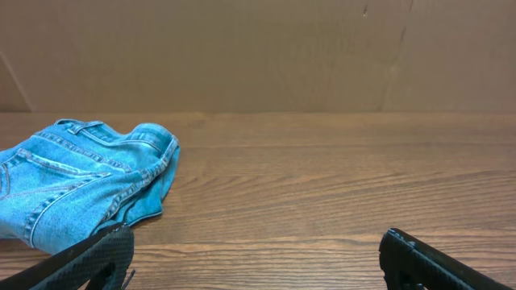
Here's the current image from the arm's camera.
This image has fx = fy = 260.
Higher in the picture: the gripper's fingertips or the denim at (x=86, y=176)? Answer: the denim at (x=86, y=176)
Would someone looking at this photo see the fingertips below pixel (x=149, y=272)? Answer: no
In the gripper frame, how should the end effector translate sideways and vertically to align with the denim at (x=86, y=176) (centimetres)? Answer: 20 cm to the left, then 9 cm down
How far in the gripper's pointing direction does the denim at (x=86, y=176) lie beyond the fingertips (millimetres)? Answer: 181 mm
